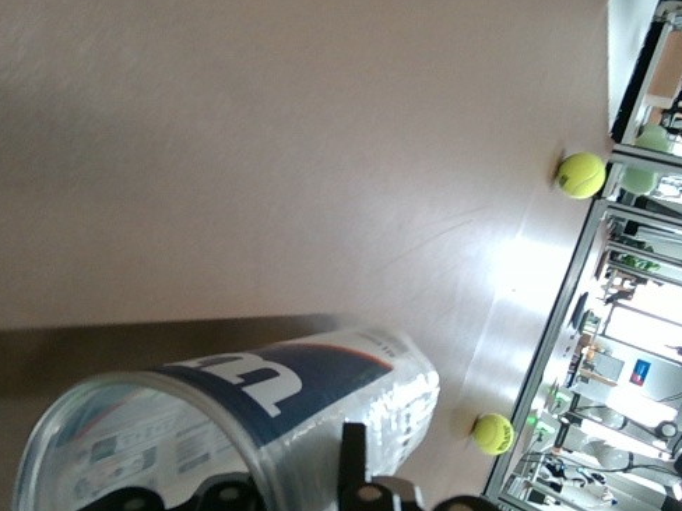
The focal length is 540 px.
From where this photo was taken, how far away is point (190, 168)? (in centimetres) A rough figure will do.
Answer:
It's roughly 18 cm from the lens.
From where this photo was taken, how far away is point (87, 419)? (in centimetres) A rough figure will do.
Answer:
That's 15 cm.
Is it more than 10 cm from the camera to point (236, 43)? Reply YES or NO.
Answer:
YES
